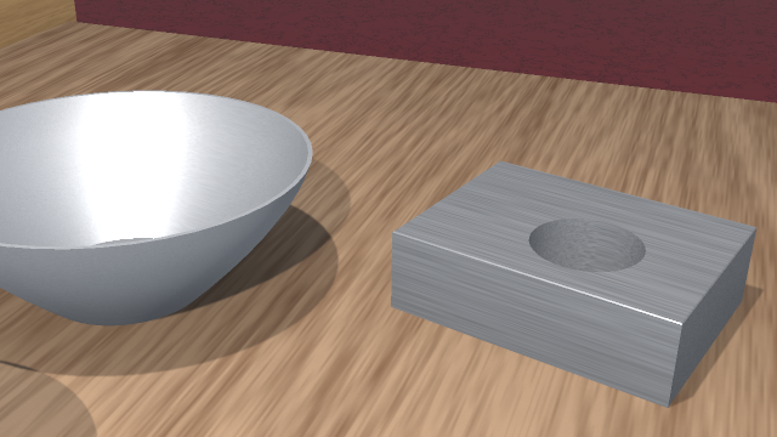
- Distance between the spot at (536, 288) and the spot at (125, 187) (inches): 9.0
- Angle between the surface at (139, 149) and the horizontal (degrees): 52
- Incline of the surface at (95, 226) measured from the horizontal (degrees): 44
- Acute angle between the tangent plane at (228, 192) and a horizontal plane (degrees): 48
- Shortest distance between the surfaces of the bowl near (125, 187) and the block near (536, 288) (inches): 1.8
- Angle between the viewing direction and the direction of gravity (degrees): 64
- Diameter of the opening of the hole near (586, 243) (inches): 2.0
